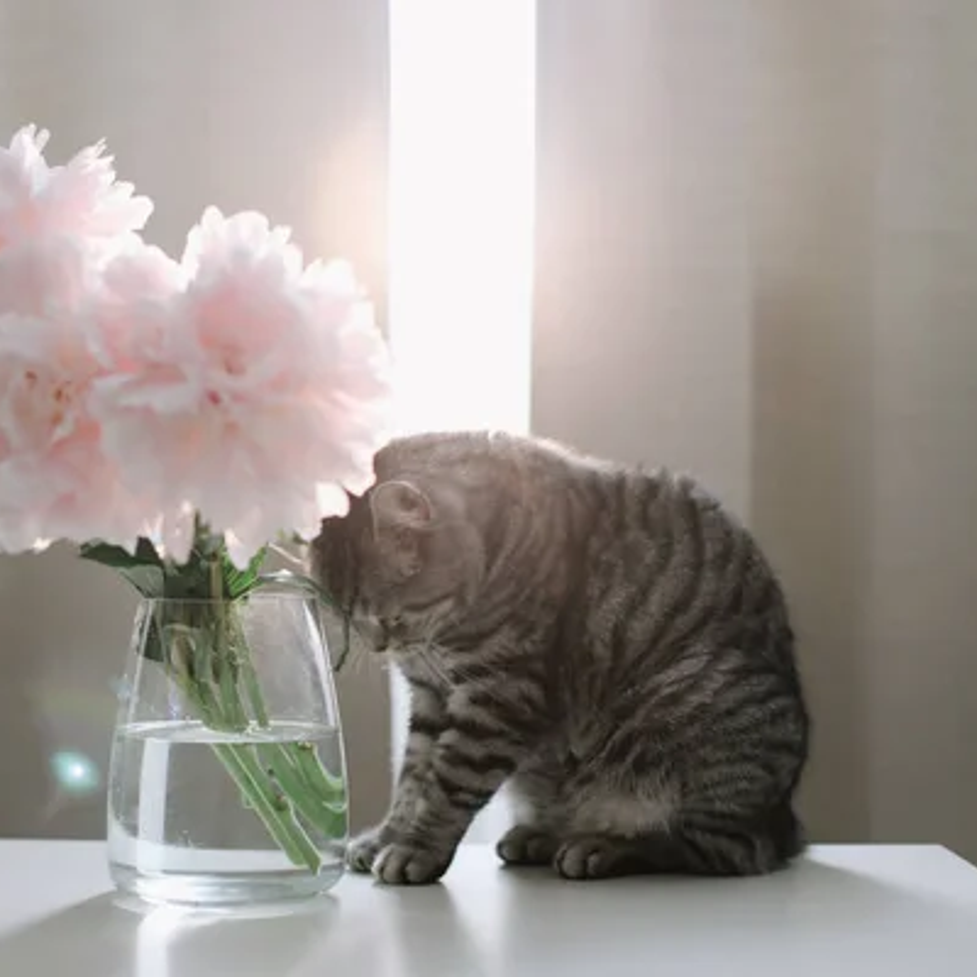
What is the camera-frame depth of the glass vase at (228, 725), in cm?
96.6
